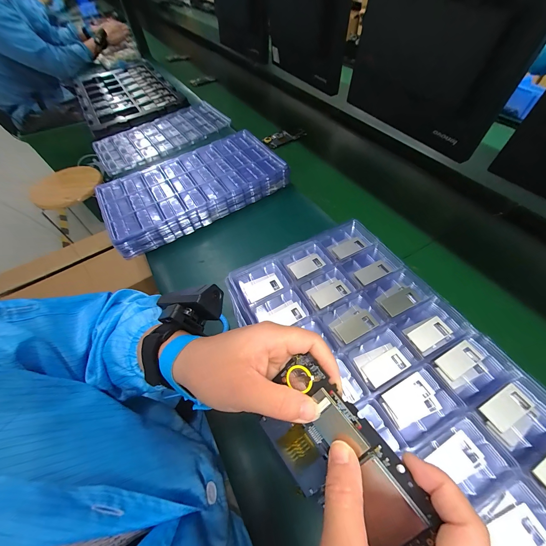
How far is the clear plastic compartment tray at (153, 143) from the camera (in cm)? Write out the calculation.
Edges: (99, 163), (226, 115)
True span ≈ 40.0 cm
Span in pixels = √((226 − 99)² + (163 − 115)²) = 136 px
Focal length ≈ 250 px
Distance from the camera = focal length × true span / span in pixels = 250 × 40.0 / 136 = 73.5 cm
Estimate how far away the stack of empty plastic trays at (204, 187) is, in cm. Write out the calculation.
Edges: (105, 227), (281, 158)
True span ≈ 42.5 cm
Span in pixels = √((281 − 105)² + (227 − 158)²) = 189 px
Distance from the camera = focal length × true span / span in pixels = 250 × 42.5 / 189 = 56.2 cm
